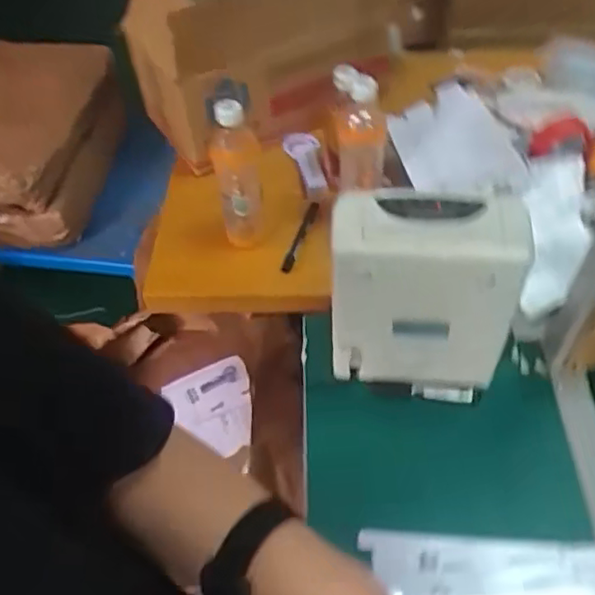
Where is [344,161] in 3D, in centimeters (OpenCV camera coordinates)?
(7.1, -20.6, 95.2)

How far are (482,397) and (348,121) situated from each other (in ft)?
1.327

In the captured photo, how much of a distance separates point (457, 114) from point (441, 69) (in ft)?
1.023

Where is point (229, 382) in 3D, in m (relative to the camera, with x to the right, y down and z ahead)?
(-0.147, 0.185, 1.359)

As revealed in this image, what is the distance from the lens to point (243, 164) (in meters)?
0.794

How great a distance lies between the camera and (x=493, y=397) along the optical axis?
0.749 metres

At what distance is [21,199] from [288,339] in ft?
2.589

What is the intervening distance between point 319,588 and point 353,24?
0.977m

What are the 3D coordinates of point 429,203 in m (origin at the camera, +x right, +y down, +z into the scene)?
(0.134, -0.095, 0.635)

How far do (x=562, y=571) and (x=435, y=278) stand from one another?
30.6 centimetres

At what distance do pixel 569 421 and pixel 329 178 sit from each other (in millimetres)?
506

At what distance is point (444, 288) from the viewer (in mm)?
616

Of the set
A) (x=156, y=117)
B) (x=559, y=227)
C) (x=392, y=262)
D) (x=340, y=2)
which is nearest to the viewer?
(x=392, y=262)

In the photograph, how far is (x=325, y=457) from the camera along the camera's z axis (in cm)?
75.7

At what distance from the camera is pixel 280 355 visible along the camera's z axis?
4.671 feet

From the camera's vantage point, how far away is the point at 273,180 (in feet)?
3.430

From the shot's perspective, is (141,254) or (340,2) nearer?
(340,2)

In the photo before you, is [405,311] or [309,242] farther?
[309,242]

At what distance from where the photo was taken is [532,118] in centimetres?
90.7

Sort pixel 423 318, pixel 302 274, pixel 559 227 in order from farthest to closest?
pixel 302 274
pixel 559 227
pixel 423 318

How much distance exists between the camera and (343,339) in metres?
0.705

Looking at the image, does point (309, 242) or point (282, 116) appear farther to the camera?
point (282, 116)

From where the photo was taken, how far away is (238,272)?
0.910m
